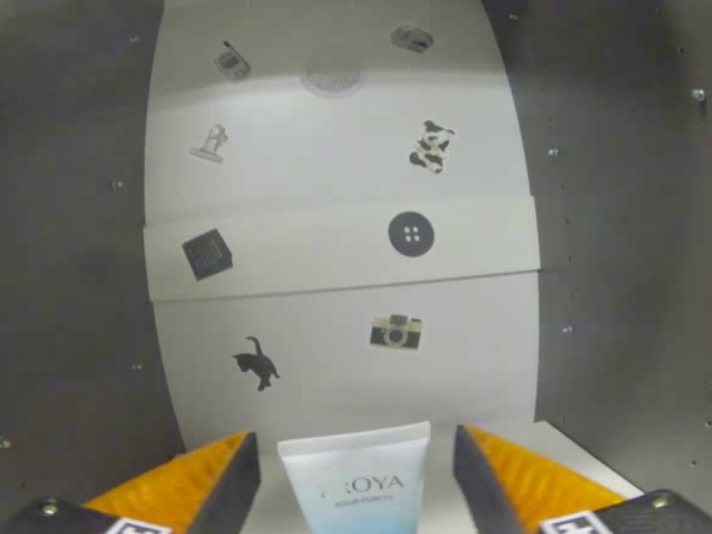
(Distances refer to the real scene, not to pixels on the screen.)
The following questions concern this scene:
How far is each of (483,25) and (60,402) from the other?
527 mm

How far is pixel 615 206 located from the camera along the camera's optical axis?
0.218m

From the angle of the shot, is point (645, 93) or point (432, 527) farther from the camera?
point (432, 527)

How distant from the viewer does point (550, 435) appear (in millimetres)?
293

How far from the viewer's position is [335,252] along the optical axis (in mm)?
341

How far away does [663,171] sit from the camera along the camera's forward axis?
0.165 metres

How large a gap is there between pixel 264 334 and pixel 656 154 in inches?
12.86

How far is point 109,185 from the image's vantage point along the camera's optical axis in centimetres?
26.7

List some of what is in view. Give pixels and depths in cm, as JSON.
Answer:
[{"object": "white-to-blue cosmetic tube", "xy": [361, 517], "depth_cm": 11.8}, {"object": "white back panel", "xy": [340, 190], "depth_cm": 34.2}]

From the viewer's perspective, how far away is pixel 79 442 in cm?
18.1

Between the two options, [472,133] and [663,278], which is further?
[472,133]

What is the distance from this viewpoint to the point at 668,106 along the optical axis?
5.75 inches

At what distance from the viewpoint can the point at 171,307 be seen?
33.0 centimetres

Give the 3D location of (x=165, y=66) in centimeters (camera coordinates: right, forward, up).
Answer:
(-19.6, 33.2, 23.7)

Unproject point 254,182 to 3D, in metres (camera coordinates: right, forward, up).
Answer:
(-0.088, 0.338, 0.085)

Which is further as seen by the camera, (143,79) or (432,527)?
(143,79)

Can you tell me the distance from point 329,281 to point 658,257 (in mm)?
251

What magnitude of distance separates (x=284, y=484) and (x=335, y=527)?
17.9 cm
